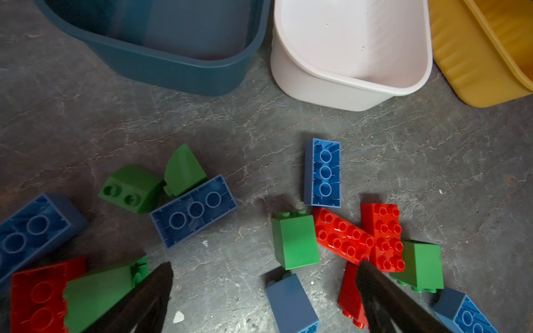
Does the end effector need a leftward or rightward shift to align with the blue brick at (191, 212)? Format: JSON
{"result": "left"}
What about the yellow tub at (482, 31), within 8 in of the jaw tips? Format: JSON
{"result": false}
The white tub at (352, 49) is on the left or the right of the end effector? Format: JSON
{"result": "right"}
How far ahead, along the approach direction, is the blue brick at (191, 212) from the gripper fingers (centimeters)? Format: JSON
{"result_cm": 6.7}
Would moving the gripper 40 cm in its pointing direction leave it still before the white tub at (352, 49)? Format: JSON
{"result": false}
